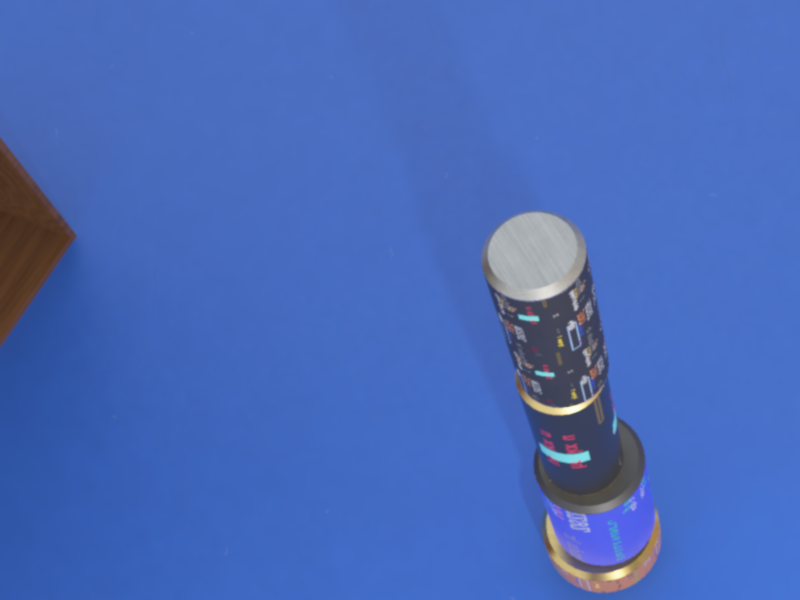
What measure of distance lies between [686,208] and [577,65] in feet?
0.607

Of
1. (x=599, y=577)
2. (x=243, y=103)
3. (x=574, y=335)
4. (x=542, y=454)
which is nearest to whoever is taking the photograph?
(x=574, y=335)

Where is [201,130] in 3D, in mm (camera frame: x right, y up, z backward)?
(-188, 160, -1337)

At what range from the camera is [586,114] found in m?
1.250

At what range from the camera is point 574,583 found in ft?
3.393

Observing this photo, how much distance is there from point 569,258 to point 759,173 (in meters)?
0.535

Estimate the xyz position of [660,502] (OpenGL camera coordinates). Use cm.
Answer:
(19.5, -15.2, -106.1)

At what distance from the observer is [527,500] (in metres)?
1.084

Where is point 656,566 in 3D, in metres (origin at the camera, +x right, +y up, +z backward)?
(0.188, -0.195, -1.037)

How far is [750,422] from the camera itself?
1.076 meters

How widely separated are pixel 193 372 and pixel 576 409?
484 mm

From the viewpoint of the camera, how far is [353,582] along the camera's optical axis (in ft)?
3.550

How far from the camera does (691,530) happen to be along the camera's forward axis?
1.045m

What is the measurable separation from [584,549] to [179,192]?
53.7 centimetres

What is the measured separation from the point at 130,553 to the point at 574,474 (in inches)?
16.53

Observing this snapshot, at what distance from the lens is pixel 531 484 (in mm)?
1090

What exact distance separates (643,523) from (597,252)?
0.922 ft

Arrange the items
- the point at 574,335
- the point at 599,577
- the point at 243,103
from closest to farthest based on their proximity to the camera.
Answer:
the point at 574,335, the point at 599,577, the point at 243,103

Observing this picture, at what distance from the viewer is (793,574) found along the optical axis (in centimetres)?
101.3

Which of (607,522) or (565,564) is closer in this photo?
(607,522)

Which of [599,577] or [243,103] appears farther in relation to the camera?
[243,103]

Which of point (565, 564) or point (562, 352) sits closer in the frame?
point (562, 352)

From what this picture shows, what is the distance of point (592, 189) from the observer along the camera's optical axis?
47.64 inches
